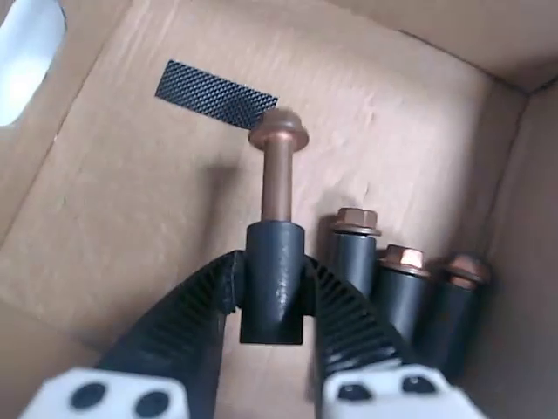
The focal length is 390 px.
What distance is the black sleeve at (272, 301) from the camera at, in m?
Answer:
around 0.121 m
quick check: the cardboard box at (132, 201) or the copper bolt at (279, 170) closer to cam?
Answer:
the copper bolt
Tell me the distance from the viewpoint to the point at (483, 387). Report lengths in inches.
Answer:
around 5.3 in
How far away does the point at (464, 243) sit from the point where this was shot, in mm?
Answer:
around 168 mm
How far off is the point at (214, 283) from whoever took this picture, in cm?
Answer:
around 11.2 cm
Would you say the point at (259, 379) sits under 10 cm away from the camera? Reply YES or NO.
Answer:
NO
